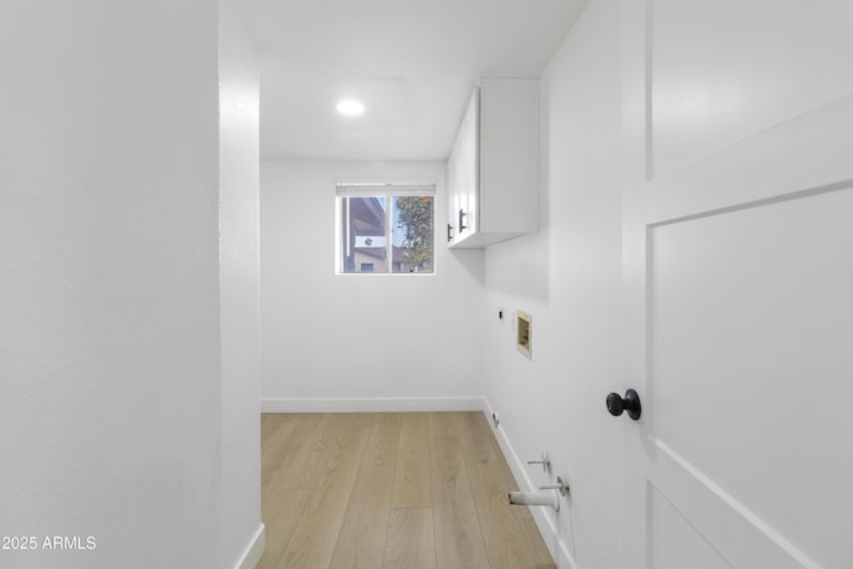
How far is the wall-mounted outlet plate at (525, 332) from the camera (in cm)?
228.1
